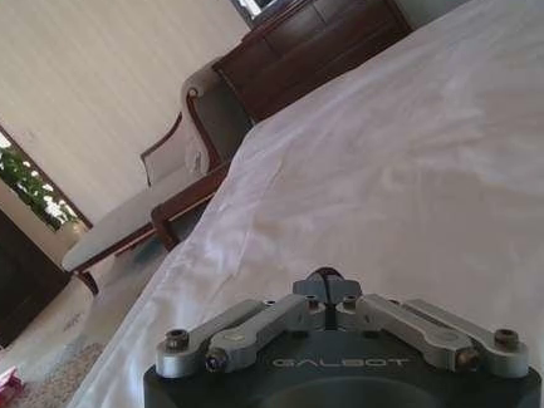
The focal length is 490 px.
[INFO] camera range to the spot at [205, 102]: 310 centimetres.
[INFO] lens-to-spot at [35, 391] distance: 300 centimetres.
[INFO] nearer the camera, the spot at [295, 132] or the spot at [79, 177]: The spot at [295, 132].
